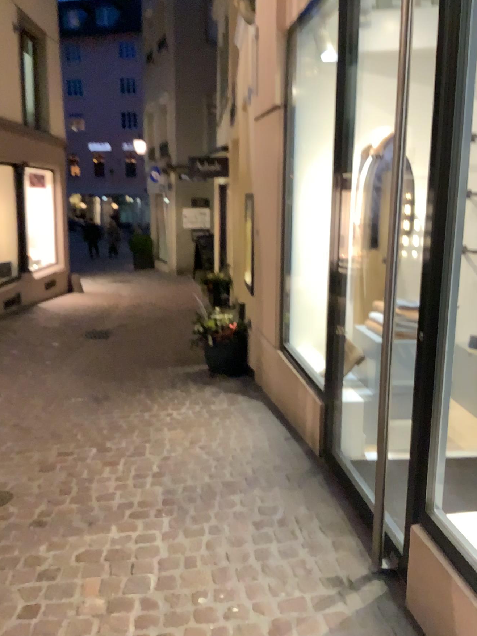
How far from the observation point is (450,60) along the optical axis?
169cm

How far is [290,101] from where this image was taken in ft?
13.7

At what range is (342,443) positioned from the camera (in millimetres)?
3300

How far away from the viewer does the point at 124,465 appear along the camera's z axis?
3312 millimetres

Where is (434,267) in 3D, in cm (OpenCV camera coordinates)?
(62, -16, 185)

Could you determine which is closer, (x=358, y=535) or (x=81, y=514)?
(x=358, y=535)

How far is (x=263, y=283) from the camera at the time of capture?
4.23 metres

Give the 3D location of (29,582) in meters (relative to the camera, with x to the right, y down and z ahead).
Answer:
(-0.81, 1.02, 2.28)

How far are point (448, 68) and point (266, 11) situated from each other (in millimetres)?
2474

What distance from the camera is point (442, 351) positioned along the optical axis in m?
1.85

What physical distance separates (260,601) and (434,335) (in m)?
1.12

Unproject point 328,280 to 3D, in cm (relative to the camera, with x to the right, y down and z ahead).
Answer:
(49, -20, 314)

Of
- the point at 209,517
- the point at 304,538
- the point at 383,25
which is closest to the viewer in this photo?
the point at 304,538

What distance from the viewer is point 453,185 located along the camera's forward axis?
1.75 meters

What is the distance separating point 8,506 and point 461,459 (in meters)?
2.47

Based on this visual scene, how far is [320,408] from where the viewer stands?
126 inches

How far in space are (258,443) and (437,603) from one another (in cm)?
182

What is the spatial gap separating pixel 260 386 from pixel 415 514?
2496 mm

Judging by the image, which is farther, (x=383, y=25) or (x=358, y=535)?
(x=383, y=25)

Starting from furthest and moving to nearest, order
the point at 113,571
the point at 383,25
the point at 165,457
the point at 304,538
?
the point at 383,25
the point at 165,457
the point at 304,538
the point at 113,571

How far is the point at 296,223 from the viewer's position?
426 cm

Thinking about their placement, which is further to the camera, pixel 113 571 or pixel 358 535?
pixel 358 535

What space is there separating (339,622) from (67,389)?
11.1ft
